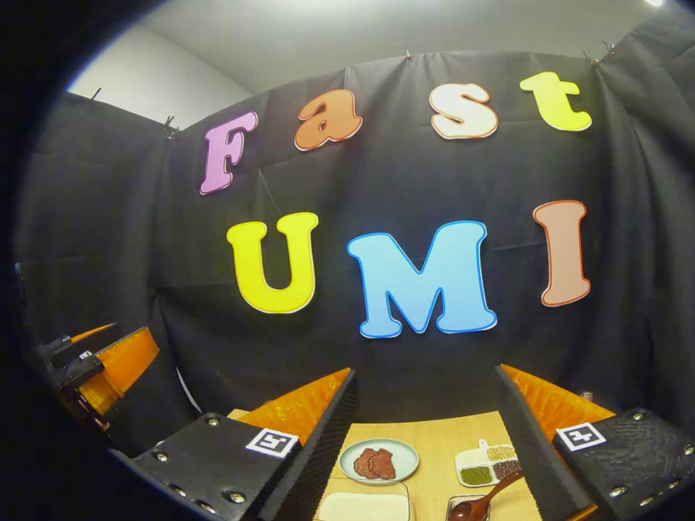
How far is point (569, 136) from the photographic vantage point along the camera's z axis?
0.493 meters

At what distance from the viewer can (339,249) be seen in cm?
70.2

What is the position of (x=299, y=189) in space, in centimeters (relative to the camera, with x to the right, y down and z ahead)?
(-14.0, -21.8, 73.5)

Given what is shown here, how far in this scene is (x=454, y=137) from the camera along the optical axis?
1.996 ft

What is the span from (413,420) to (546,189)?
0.813 metres

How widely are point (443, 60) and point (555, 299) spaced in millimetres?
900

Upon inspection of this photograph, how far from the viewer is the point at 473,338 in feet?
1.947

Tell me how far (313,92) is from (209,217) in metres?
0.559

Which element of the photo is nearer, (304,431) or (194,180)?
(304,431)

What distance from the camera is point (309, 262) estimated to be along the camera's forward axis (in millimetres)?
725

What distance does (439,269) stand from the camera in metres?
0.616

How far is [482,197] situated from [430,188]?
131 millimetres

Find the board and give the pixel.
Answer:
(364, 511)

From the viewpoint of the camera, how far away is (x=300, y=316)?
73.5 cm

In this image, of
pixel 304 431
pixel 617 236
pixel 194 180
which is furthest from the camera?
pixel 194 180

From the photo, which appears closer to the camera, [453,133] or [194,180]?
[453,133]

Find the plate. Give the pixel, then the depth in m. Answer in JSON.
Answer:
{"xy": [379, 460], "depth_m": 0.495}

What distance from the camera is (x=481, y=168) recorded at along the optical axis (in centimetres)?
58.3

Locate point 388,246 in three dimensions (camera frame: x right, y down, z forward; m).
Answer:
(0.099, -0.040, 0.659)
